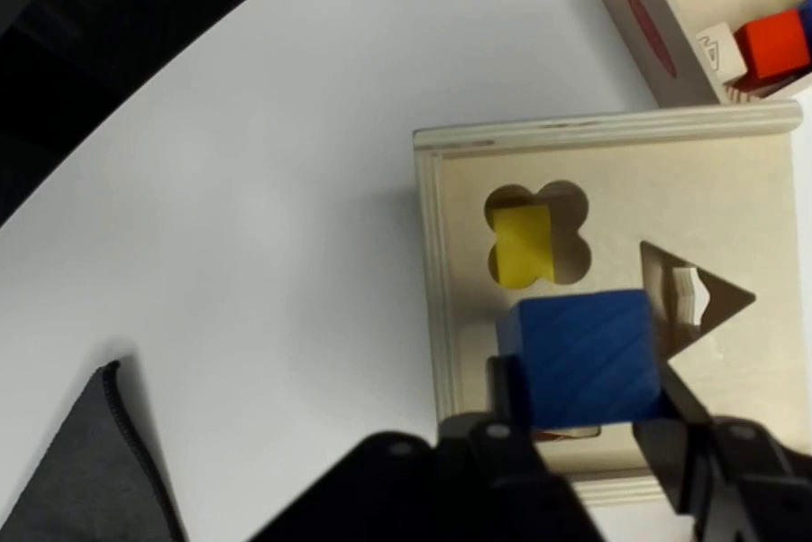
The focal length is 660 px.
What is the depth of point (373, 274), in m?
0.373
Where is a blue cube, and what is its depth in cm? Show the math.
Pixel: (577, 341)
Opposite edges: (515, 366), (653, 353)
Span in the image = sqrt((653 - 515)^2 + (366 - 353)^2) = 139 px
Actual span ≈ 3.2 cm
Depth = focal length * actual span / span in the image = 660 * 3.2 / 139 = 15.2 cm
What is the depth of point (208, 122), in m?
0.366
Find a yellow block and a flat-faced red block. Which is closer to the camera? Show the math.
Yellow block: at (524, 260), depth ≈ 24.5 cm
Flat-faced red block: at (772, 39), depth ≈ 34.0 cm
Depths: 24.5 < 34.0
Closer to the camera: yellow block
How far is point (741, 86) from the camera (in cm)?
35.3
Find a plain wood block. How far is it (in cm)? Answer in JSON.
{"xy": [716, 39], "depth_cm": 33.8}
